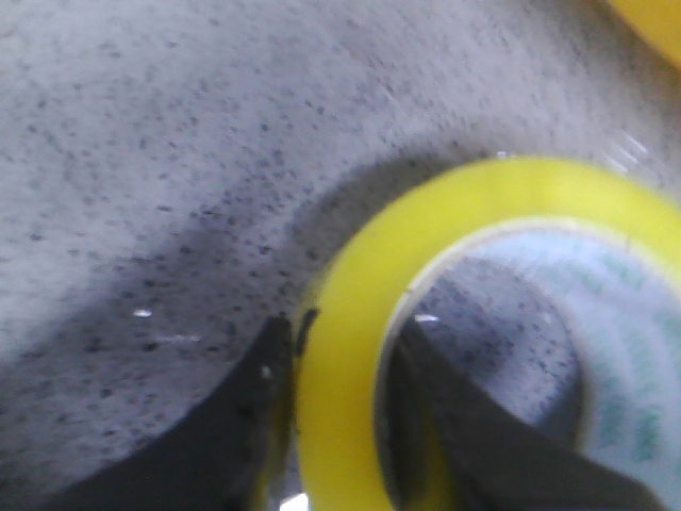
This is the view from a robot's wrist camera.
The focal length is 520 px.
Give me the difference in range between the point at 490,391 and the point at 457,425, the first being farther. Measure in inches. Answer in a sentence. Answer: Subtracting the depth of the point at 457,425 from that of the point at 490,391 gives 3.1 inches.
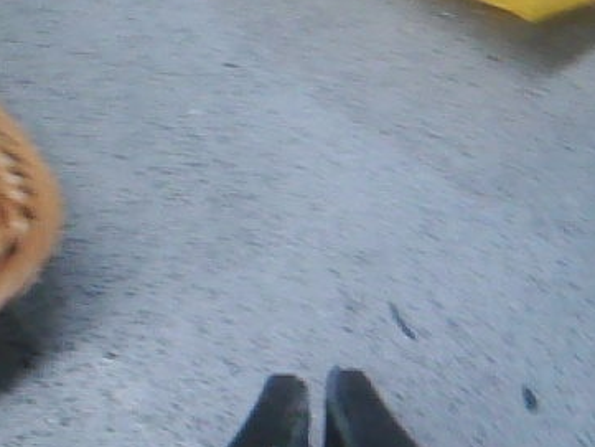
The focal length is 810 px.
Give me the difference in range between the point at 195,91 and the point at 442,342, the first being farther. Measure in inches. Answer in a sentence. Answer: Subtracting the depth of the point at 442,342 from that of the point at 195,91 gives 2.4 inches.
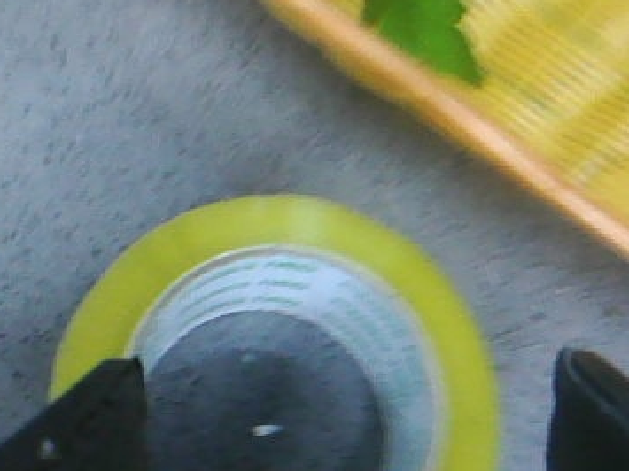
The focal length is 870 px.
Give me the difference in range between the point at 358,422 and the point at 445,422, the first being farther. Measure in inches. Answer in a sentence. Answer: Subtracting the depth of the point at 445,422 from that of the point at 358,422 gives 1.7 inches.
